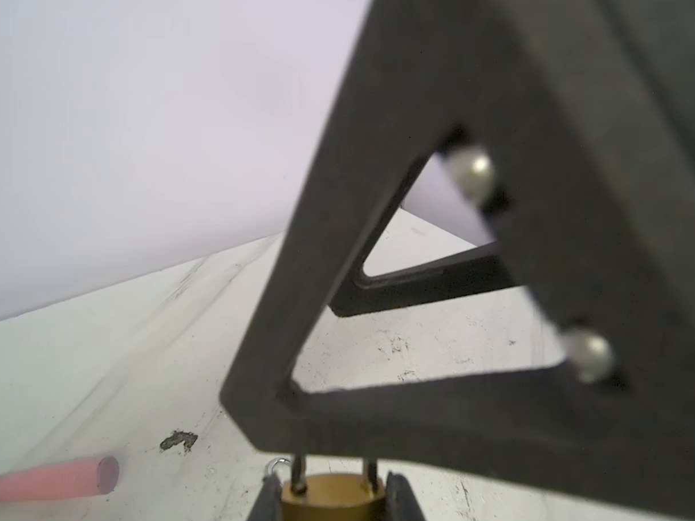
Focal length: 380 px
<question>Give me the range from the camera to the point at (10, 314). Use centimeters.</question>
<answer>I'd estimate 47.1 cm.</answer>
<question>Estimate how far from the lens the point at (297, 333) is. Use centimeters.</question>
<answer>It's about 6.2 cm away.</answer>
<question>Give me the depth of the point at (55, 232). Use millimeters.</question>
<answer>Maybe 475 mm.</answer>
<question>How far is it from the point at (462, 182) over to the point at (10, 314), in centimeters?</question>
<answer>They're about 61.7 cm apart.</answer>
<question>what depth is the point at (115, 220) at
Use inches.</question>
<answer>Approximately 20.3 in.</answer>
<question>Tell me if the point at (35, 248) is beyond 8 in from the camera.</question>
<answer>Yes.</answer>
